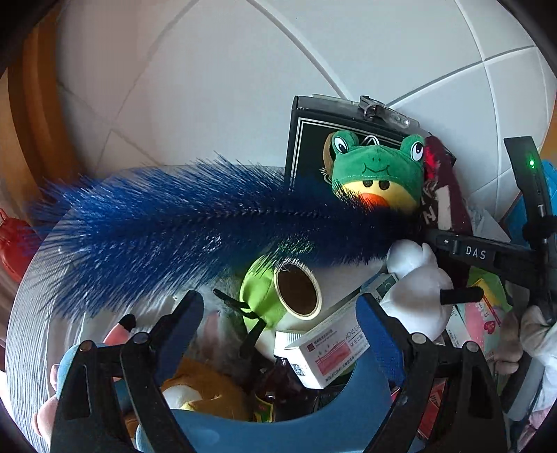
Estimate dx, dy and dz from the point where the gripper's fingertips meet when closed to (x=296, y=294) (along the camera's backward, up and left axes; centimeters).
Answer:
(-0.3, -0.3, -1.3)

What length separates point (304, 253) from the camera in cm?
12.0

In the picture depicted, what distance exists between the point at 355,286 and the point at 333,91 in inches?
13.74

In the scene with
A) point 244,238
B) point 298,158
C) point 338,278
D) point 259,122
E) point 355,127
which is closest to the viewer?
point 244,238

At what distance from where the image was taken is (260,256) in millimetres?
107

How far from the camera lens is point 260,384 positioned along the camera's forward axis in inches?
4.71

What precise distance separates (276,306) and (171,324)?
0.278 feet

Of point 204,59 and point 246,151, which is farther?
point 246,151

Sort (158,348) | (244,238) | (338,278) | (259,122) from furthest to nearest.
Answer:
(259,122) > (338,278) > (244,238) > (158,348)

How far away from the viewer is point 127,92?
11.26 inches

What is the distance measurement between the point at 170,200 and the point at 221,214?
0.023 meters

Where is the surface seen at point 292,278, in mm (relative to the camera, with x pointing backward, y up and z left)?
(-134, -28, -10)

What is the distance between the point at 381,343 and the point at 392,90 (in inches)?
16.78

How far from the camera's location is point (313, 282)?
0.121m

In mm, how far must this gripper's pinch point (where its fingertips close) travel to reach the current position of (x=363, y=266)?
66

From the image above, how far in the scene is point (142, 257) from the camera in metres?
0.072

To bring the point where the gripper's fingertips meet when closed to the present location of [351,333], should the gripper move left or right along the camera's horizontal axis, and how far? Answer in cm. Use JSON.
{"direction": "right", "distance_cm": 4.4}

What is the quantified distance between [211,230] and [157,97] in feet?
1.330

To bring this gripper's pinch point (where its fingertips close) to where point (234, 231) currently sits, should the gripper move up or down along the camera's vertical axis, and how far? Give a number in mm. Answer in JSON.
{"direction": "up", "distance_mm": 36}

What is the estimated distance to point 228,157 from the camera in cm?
42.7

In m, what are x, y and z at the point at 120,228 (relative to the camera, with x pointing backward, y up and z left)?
(-0.065, 0.002, 0.059)

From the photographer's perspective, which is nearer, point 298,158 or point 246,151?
point 298,158

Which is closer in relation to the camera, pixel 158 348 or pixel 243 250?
pixel 158 348

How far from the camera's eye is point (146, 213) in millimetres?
73

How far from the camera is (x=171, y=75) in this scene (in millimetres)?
281

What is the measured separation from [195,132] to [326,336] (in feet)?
1.396

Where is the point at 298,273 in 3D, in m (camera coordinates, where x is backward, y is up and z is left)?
(-0.130, -0.024, -0.013)
